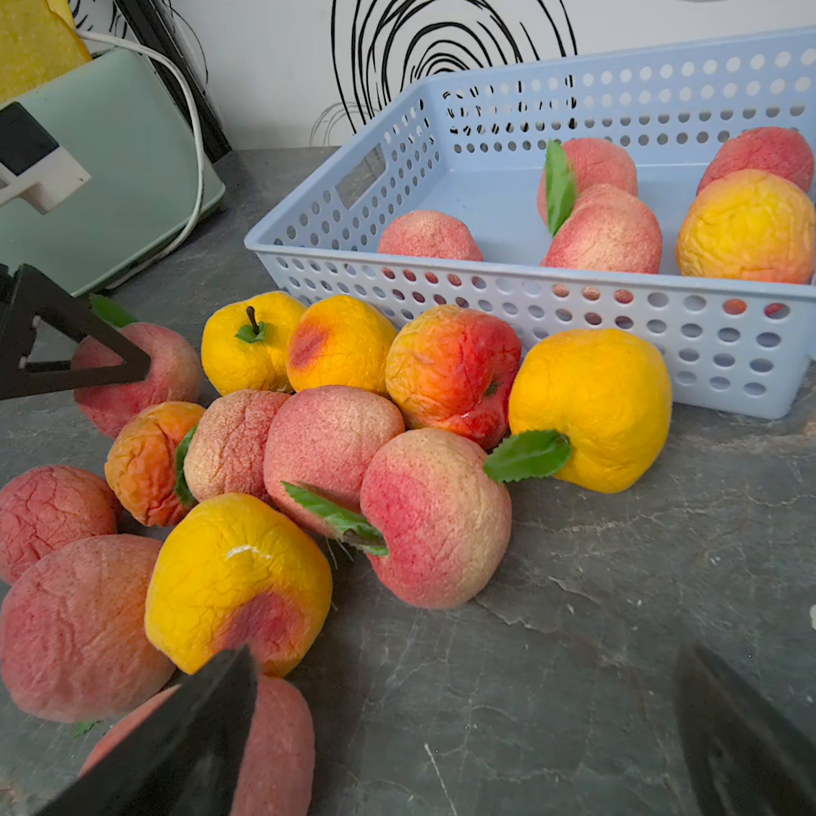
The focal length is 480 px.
The gap from the gripper tips to the leaf seen at (533, 455) is around 4.6 in.
To bring the tool in line with the orange peach seen at (140, 463), nudge it left.
